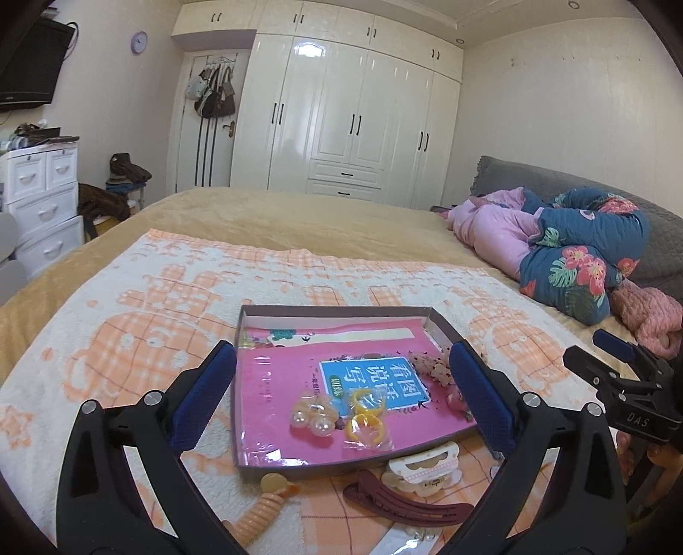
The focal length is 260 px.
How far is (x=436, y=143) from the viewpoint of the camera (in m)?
2.599

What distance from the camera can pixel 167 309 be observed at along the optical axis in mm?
333

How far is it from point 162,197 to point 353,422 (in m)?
3.423

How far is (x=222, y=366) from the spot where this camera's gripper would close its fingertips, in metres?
0.060

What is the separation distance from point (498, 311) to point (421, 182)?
2572 mm

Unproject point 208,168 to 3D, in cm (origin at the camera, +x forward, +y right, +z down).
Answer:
(268.7, -158.4, -123.8)

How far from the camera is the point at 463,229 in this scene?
3.632 feet

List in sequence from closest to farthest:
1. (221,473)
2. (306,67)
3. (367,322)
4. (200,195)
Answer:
(221,473), (367,322), (200,195), (306,67)

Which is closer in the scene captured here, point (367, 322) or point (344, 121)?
point (367, 322)

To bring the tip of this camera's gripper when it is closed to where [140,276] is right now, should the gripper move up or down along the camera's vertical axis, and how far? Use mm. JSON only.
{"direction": "up", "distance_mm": 27}

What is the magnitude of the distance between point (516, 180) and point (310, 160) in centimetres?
190.7

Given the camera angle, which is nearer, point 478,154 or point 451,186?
point 478,154

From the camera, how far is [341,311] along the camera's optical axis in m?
0.379

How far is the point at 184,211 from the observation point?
85.4 cm

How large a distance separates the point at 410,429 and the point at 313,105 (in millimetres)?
2730

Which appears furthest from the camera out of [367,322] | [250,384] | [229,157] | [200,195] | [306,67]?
[229,157]

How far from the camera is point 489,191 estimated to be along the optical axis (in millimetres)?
1815

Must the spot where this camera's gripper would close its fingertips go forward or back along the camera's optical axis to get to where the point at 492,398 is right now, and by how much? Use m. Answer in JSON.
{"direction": "back", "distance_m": 0.062}

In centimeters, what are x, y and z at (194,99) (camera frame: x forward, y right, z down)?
(226.6, -174.3, -204.7)

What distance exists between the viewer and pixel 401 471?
0.166m

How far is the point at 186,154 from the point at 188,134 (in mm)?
255

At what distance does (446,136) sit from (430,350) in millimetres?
2983

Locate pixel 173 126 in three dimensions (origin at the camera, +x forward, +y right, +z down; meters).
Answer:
(2.355, -2.046, -1.776)

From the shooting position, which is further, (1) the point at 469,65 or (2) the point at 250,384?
(1) the point at 469,65

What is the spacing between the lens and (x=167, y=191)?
105.86 inches

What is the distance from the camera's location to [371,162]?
2587mm

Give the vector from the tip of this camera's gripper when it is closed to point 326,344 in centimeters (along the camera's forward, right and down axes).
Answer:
(21.5, -2.0, 6.2)
